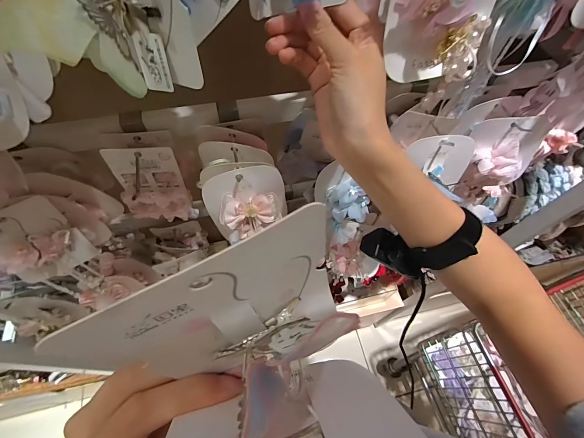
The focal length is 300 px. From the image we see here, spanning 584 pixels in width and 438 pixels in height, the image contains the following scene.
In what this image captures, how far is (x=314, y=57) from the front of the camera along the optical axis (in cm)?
24.0

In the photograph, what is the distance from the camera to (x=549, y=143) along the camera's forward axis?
0.42 metres

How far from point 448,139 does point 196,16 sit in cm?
27.4

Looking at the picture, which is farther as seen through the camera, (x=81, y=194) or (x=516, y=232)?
(x=516, y=232)

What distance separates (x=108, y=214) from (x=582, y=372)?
0.47m

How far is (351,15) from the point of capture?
0.22 m

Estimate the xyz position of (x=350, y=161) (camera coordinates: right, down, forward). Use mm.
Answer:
(47, -46, 234)

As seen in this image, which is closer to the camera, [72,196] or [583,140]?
[72,196]

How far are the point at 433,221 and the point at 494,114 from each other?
0.750ft

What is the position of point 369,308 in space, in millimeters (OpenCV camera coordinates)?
(288, 333, 1097)

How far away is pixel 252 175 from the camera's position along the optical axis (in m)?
0.30

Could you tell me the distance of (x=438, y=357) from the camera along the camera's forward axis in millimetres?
887

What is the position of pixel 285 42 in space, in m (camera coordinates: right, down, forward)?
(-0.005, -0.127, 0.214)

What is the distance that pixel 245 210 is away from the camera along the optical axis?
0.31 metres

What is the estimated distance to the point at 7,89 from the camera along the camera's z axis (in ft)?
0.54

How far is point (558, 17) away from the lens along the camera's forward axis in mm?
310

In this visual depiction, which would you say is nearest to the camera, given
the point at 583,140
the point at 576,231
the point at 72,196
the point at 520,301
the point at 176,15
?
the point at 176,15

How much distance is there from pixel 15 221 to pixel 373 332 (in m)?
1.48

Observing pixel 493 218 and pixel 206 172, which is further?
pixel 493 218

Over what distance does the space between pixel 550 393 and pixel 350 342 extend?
1.30m

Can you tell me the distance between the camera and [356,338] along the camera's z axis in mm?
1447

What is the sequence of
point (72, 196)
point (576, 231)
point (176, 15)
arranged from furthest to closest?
1. point (576, 231)
2. point (72, 196)
3. point (176, 15)

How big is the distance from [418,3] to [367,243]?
20.9 centimetres
